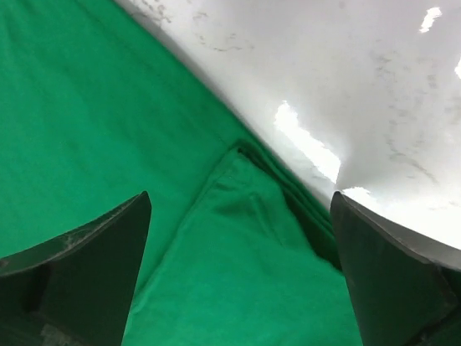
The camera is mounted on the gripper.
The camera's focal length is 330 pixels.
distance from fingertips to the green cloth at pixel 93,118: 10.3 centimetres
